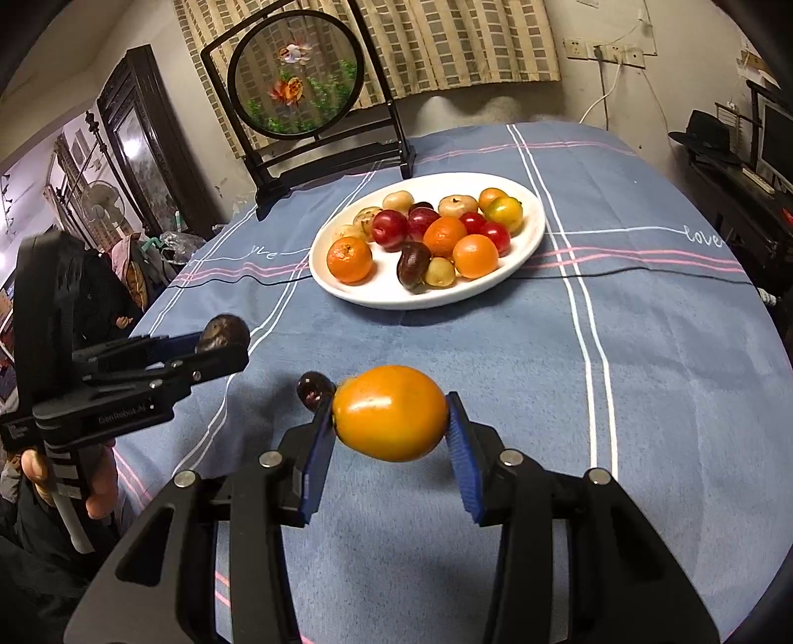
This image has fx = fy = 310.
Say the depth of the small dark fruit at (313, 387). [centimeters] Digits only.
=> 21.1
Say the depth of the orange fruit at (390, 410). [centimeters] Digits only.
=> 10.0
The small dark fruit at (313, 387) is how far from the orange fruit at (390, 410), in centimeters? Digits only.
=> 12.6
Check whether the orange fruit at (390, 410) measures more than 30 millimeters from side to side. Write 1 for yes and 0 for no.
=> 1
